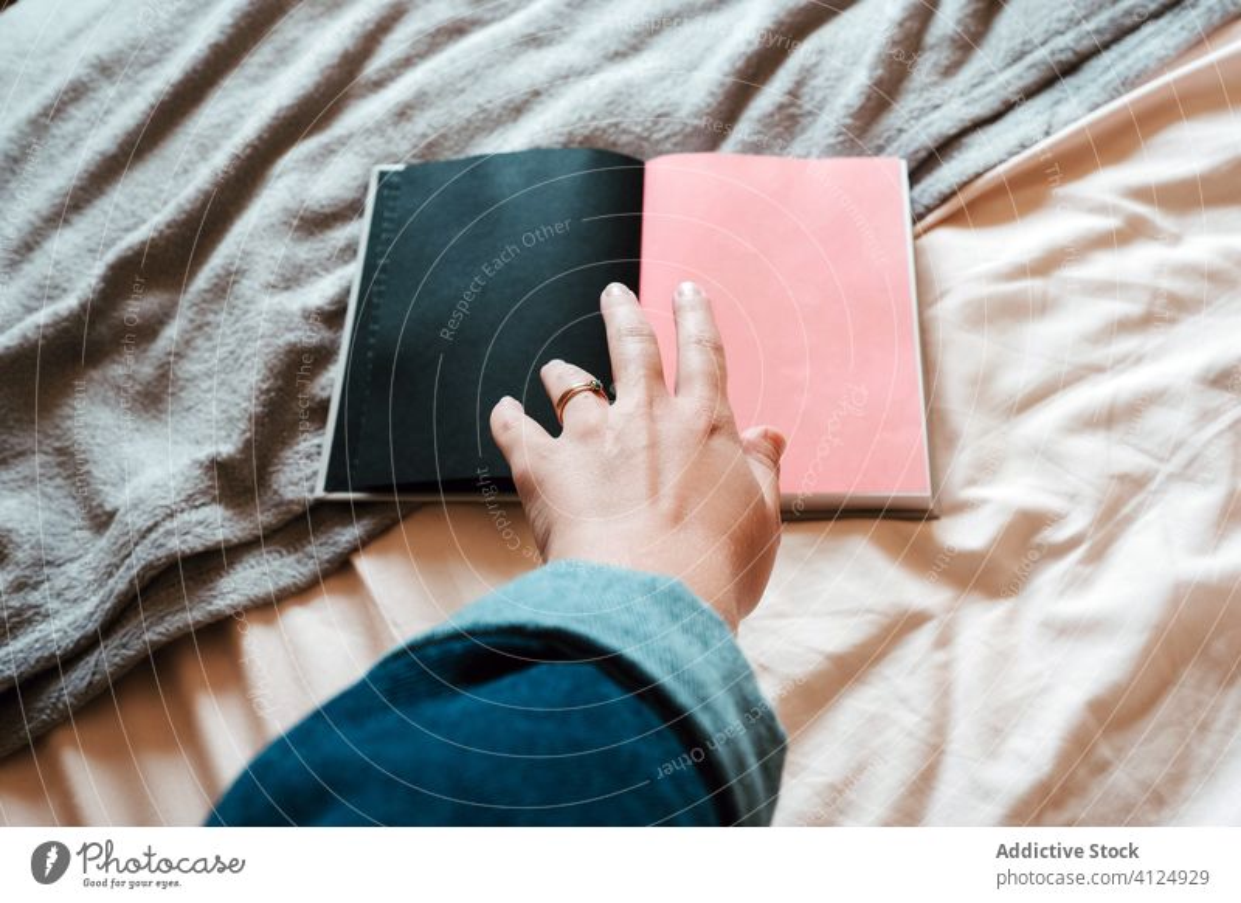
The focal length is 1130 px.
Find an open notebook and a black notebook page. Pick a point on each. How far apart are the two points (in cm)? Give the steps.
Open notebook: pixel (650, 233), depth ≈ 58.4 cm
Black notebook page: pixel (477, 307), depth ≈ 57.8 cm
Offset in the image plane ≈ 9.7 cm
Depth offset = 58.4 − 57.8 = 0.6 cm
Distance = √(offset in the image plane² + depth offset²) = √(9.7² + 0.6²) = 9.7 cm
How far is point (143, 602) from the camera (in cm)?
53.6
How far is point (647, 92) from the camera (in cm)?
63.1
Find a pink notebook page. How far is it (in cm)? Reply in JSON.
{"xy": [801, 309], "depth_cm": 57.4}
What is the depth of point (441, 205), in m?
0.602
